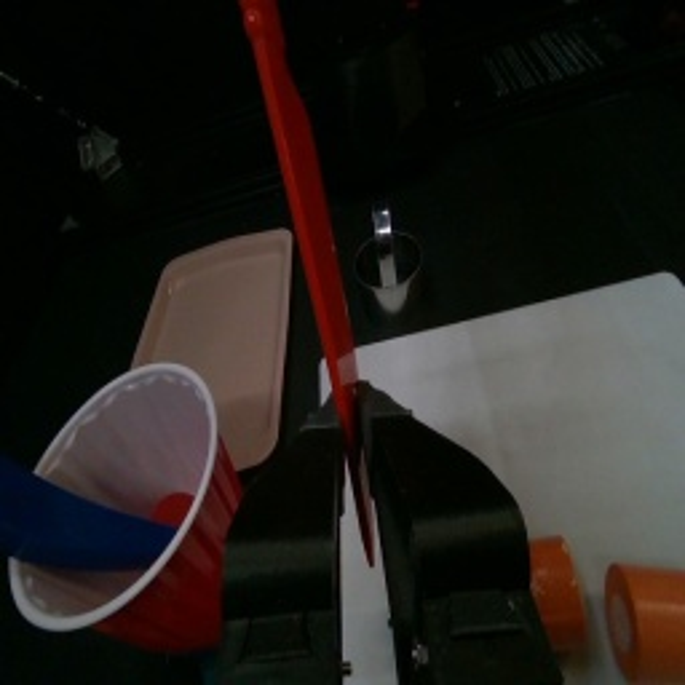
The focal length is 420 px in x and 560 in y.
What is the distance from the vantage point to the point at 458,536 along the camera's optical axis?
2.81 inches

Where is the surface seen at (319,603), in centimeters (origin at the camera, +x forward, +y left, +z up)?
(7.0, 0.4, -3.2)

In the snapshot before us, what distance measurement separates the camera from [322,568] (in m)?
0.07

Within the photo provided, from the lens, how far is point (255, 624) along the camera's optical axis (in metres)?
0.07

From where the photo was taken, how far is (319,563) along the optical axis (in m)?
0.07

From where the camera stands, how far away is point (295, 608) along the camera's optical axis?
0.228 ft

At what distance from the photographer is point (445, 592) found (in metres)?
0.07

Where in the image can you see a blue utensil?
(70,512)

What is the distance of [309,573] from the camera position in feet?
0.23

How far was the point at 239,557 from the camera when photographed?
70 mm
